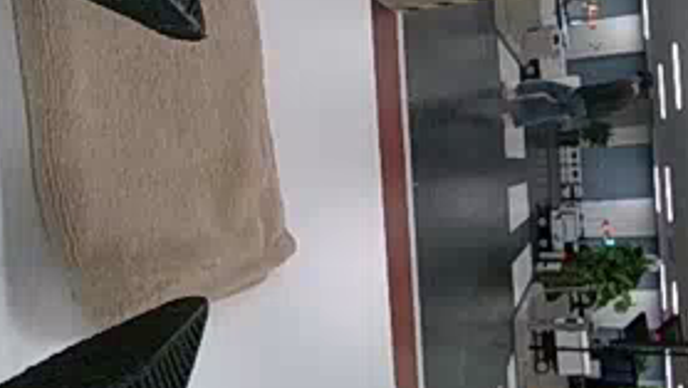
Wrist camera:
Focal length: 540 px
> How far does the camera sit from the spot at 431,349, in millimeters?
3501 mm.
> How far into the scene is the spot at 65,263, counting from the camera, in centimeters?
25.2 cm.
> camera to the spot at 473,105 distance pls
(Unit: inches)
197.3 in.
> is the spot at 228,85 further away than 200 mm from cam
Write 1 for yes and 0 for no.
1
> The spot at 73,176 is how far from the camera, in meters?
0.251 m.
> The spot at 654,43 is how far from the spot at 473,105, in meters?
4.178 m.
